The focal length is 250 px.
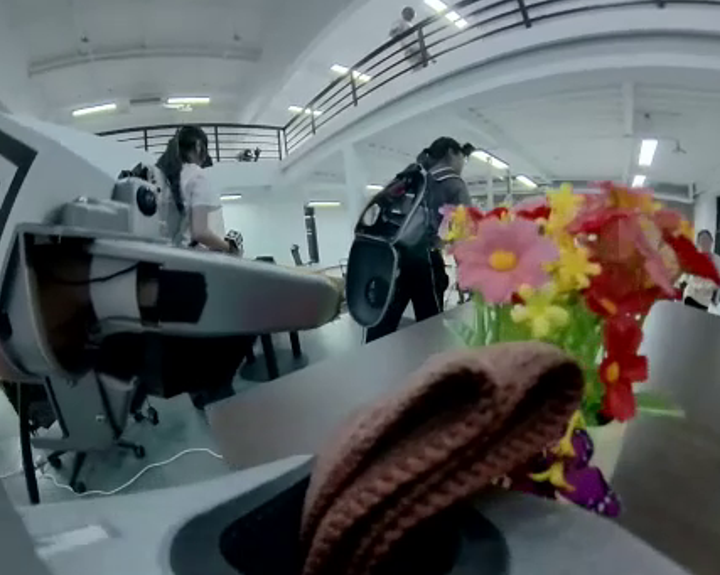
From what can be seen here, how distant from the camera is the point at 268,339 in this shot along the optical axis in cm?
159.1

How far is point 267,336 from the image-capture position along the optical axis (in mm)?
1592

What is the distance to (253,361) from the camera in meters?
1.895

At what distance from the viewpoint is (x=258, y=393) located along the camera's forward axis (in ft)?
0.822
